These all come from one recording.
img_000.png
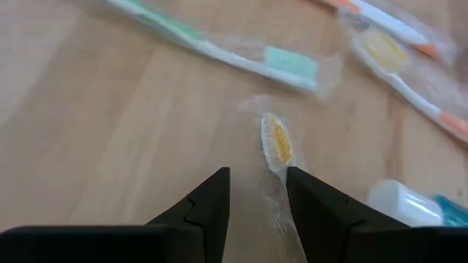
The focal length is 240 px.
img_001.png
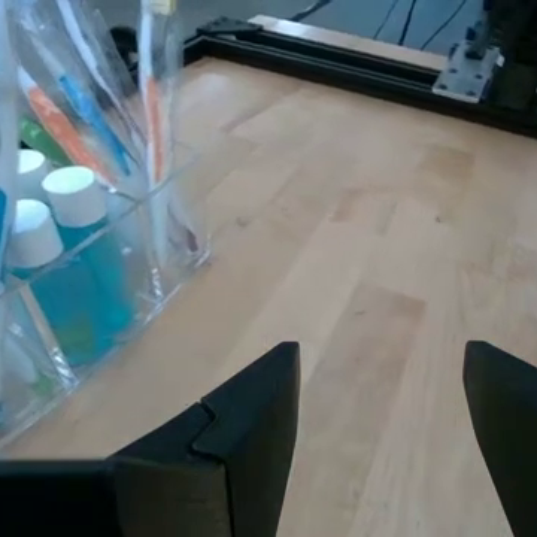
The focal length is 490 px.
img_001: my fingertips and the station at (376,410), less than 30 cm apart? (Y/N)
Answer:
Y.
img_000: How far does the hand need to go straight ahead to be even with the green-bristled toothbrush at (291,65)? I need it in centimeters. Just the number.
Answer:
3.5
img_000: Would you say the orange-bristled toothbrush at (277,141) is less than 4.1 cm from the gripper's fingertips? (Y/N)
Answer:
Y.
